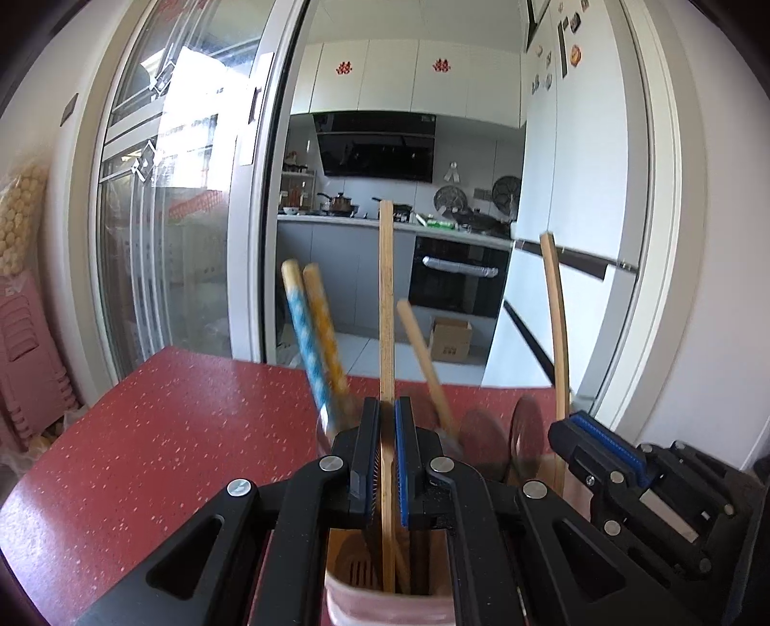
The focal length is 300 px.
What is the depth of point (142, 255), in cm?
50.2
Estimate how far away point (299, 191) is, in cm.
214.0
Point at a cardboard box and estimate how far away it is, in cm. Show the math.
Location: (450, 335)
Endpoints: (448, 361), (452, 318)
Size in the image = √((452 - 448)² + (361 - 318)²) = 43 px
Real size ≈ 26.2 cm
Depth = focal length · real size / size in the image = 300 · 26.2 / 43 = 182.8 cm
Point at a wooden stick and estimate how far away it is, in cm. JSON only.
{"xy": [546, 240], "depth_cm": 13.3}
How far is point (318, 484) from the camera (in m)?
0.068
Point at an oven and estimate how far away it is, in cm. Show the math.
Location: (455, 277)
Endpoints: (452, 312), (463, 243)
Size in the image = √((463 - 452)² + (312 - 243)²) = 70 px
Real size ≈ 43.8 cm
Depth = focal length · real size / size in the image = 300 · 43.8 / 70 = 187.7 cm
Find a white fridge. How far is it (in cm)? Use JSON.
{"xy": [583, 185], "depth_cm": 53.2}
